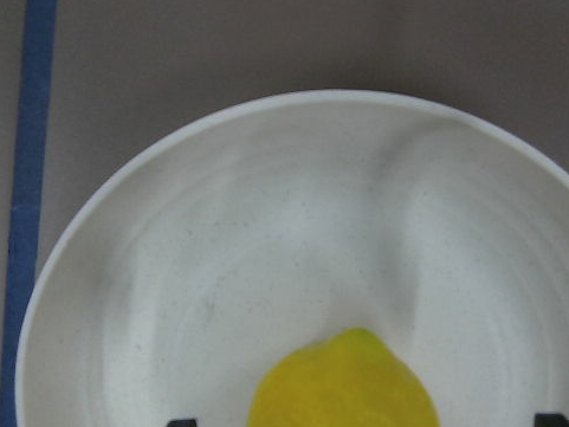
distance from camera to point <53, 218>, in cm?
19.2 centimetres
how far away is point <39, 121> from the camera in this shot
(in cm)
18.7 centimetres
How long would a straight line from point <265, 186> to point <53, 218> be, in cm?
7.5 centimetres
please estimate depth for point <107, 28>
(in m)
0.180 metres
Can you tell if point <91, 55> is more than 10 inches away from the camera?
no
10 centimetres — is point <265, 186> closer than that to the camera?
no
